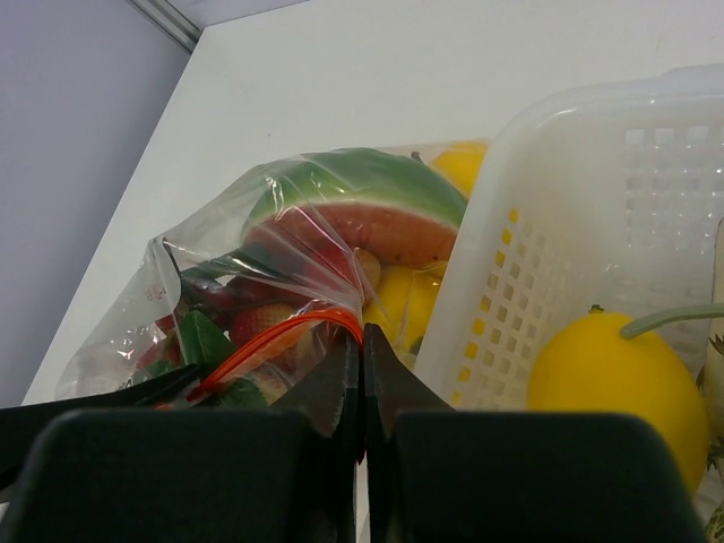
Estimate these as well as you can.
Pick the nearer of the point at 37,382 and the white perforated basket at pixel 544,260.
white perforated basket at pixel 544,260
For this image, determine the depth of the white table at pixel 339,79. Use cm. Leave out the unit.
43.9
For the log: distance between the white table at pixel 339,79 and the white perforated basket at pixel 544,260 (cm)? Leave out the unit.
31.8
